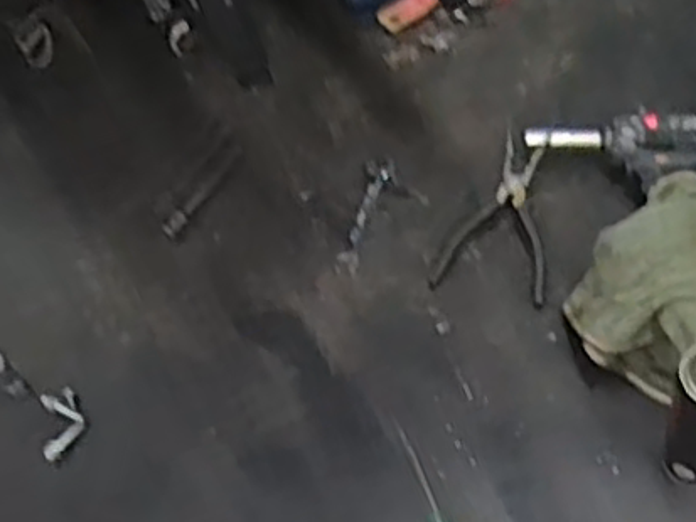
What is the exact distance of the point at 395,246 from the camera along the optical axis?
0.983m

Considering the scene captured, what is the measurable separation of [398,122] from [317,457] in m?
0.398

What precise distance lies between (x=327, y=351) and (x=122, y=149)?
33.1 cm

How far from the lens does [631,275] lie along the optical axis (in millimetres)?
814

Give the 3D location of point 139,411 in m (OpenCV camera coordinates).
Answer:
(-0.182, 0.140, 0.912)

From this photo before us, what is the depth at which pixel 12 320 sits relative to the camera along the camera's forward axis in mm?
988

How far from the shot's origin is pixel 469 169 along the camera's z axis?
1.027 metres

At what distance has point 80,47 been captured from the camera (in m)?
1.180

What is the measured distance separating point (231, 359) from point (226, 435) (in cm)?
7.9

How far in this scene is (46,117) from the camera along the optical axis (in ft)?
3.705

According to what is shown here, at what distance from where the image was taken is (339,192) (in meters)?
1.030

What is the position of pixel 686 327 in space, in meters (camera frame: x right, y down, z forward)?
(0.281, 0.054, 0.769)

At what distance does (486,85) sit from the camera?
109.5 cm

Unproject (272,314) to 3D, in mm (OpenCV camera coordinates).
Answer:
(-66, 54, 956)

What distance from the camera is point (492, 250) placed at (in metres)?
0.960

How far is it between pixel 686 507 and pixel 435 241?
0.356m

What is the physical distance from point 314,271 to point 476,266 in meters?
0.159
